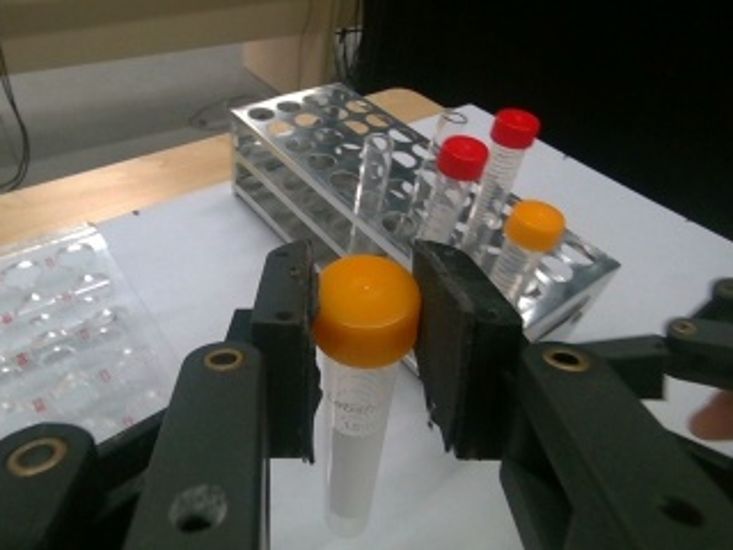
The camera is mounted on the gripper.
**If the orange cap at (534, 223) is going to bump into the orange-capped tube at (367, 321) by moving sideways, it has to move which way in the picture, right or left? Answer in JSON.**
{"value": "left"}

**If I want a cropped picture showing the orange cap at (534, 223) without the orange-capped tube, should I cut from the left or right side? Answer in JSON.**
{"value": "left"}

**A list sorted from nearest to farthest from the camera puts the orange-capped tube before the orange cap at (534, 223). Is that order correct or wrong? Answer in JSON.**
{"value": "correct"}

